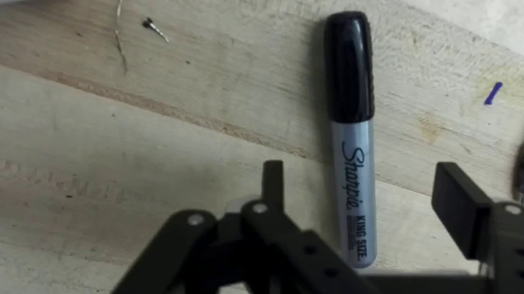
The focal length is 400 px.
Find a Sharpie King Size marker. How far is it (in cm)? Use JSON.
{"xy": [353, 173], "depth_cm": 21.0}
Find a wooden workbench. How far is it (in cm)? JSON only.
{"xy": [70, 249], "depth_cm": 21.6}
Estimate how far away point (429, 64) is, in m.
0.212
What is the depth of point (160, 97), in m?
0.195
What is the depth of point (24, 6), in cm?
17.2
